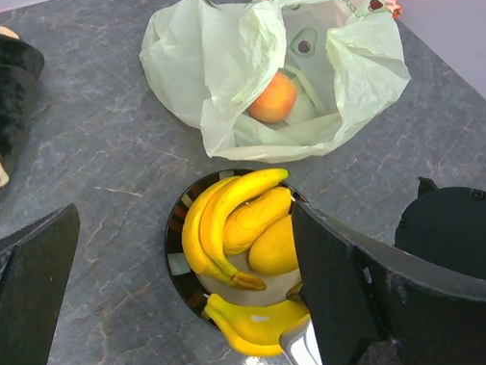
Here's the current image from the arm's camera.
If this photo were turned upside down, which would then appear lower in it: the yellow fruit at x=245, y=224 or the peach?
The peach.
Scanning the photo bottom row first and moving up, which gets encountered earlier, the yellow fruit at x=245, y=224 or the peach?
The yellow fruit.
